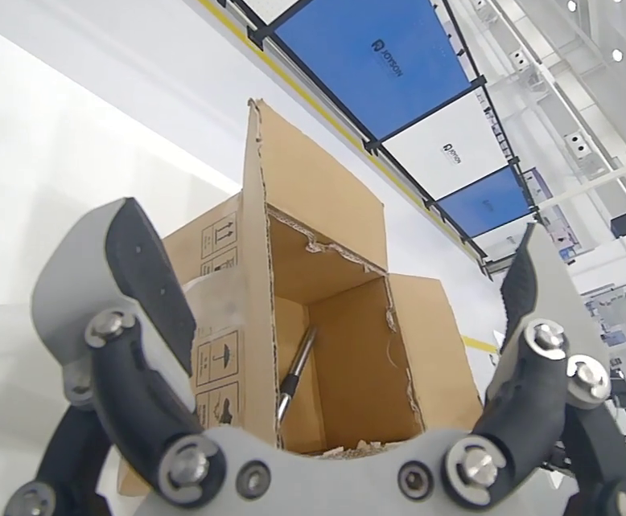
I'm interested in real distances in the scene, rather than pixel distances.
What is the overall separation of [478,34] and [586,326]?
706.1cm

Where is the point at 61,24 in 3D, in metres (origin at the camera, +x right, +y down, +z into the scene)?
(-0.863, -0.788, 1.228)

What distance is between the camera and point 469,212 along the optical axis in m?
4.614

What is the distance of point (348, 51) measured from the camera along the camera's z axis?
251.8 centimetres

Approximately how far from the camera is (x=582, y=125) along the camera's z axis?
5303 millimetres

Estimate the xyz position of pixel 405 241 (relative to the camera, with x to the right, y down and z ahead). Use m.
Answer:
(0.808, -0.141, 3.311)

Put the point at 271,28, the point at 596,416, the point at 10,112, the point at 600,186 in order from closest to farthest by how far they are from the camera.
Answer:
the point at 596,416
the point at 10,112
the point at 271,28
the point at 600,186

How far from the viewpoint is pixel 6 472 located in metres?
0.294

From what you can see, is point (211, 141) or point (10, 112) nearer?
point (10, 112)

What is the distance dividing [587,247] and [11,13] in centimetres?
678.5

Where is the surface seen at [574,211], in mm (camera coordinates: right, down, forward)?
(4057, -691, 5645)

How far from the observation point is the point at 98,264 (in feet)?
0.287

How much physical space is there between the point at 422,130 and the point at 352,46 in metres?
1.121

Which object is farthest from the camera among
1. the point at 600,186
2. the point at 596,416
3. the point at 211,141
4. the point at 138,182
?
the point at 600,186

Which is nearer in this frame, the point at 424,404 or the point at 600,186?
the point at 424,404

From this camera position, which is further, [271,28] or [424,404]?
[271,28]

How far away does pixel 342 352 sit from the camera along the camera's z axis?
23.15 inches

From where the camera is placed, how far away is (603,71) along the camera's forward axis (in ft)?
17.247

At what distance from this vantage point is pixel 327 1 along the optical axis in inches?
86.20

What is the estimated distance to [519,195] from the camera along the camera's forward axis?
441.3 centimetres

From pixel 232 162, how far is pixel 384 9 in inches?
59.49

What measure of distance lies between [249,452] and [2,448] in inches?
13.13

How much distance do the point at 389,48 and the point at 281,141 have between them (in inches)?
100.47
